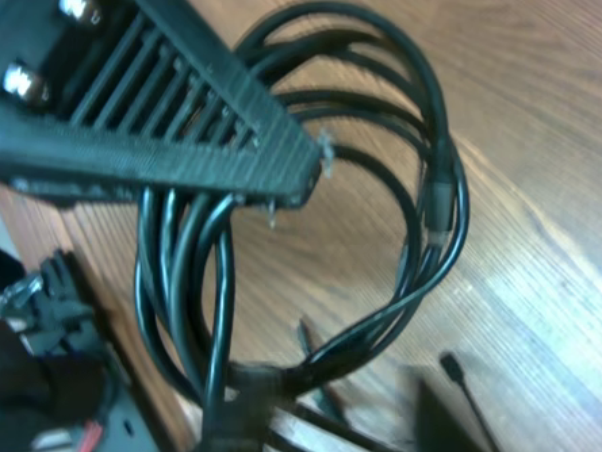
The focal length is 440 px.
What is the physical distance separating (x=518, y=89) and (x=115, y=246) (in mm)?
426

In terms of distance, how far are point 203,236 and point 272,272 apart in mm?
293

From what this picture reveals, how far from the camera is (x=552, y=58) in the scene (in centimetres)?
35.9

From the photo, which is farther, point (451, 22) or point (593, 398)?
point (451, 22)

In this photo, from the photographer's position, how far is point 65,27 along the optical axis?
102mm

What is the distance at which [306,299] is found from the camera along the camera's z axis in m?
0.390

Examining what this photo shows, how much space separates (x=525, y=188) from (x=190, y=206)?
31.0 cm

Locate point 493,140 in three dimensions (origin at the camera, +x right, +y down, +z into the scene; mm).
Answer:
(165, -74, 362)

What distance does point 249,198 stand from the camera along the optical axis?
112 mm

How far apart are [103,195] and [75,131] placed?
0.026m

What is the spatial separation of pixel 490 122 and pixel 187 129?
32.9cm

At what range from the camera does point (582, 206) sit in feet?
1.059

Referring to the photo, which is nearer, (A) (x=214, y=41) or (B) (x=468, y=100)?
(A) (x=214, y=41)

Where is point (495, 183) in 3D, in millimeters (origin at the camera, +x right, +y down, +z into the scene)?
(163, -36, 352)

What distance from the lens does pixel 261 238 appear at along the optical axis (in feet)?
1.383

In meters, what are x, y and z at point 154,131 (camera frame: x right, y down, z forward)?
(-0.034, -0.022, 0.106)

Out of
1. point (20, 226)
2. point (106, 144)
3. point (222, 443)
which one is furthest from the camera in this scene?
point (20, 226)

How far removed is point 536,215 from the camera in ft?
1.095

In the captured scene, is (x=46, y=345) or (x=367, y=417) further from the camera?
(x=46, y=345)

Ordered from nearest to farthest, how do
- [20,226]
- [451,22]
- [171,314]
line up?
1. [171,314]
2. [451,22]
3. [20,226]

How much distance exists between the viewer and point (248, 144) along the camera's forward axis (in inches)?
4.29

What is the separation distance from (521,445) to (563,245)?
0.152 meters

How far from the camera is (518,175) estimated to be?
347 mm
